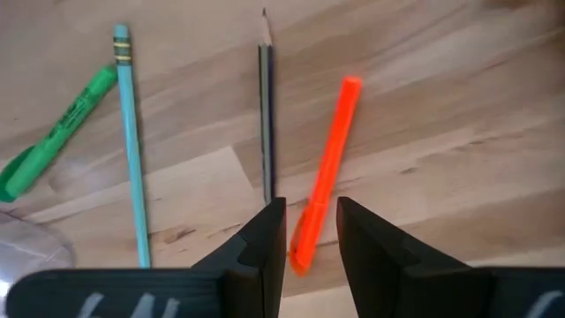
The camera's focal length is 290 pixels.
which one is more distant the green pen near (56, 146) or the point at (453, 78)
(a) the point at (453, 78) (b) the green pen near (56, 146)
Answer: (b)
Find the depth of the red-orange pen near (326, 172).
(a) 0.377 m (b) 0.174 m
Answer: (b)
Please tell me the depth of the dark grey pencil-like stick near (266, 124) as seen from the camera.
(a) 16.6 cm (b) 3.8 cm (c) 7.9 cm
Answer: (a)
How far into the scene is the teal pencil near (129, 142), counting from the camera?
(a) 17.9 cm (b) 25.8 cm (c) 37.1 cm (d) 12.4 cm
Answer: (a)
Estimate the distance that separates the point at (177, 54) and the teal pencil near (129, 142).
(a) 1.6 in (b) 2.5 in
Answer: (b)
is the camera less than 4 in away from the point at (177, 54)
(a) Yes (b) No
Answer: (b)
